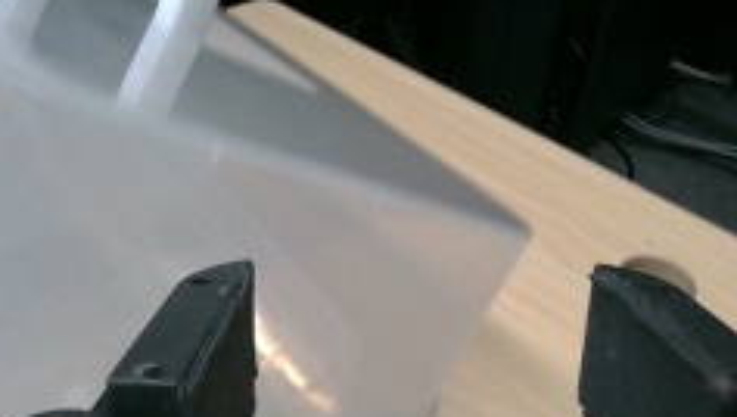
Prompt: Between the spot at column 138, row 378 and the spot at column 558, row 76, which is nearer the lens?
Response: The spot at column 138, row 378

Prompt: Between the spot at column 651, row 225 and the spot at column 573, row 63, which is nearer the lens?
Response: The spot at column 651, row 225

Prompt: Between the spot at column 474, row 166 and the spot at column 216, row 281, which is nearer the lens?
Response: The spot at column 216, row 281

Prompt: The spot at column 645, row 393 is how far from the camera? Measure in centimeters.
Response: 8.5 centimeters

